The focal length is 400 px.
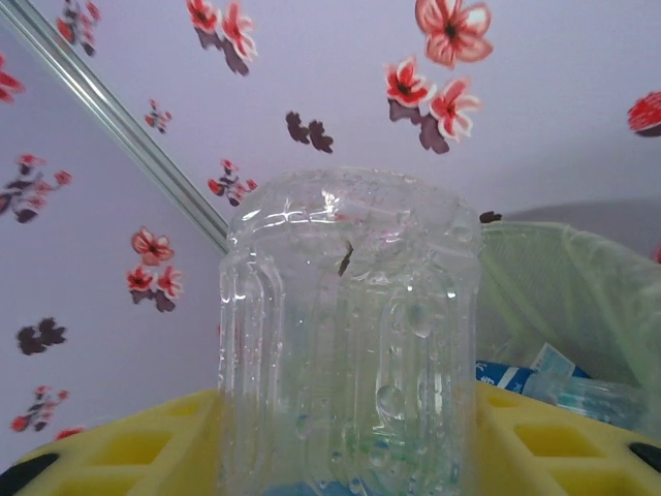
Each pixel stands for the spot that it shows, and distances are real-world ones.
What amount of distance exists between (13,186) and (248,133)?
342 mm

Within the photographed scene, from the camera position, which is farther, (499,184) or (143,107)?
(143,107)

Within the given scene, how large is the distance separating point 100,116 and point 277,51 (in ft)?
1.22

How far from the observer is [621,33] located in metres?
0.26

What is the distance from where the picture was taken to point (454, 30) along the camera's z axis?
31.4cm

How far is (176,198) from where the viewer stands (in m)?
0.69

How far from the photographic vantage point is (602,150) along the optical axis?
0.32 metres

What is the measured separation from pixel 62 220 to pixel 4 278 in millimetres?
106

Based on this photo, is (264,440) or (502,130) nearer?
(264,440)

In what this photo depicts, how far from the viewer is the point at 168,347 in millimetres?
664

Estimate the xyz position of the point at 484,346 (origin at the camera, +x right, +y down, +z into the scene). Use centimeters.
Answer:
(14.6, 9.4, 38.5)

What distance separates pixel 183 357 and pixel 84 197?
29.8cm

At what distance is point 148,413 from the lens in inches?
3.03

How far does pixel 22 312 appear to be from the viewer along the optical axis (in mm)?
546

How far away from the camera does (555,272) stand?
0.28m

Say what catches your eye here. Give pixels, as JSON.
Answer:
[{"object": "clear plastic bottle", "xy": [346, 330]}]

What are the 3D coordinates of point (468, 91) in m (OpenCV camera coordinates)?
(0.115, -0.134, 0.341)

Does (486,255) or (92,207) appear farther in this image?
(92,207)
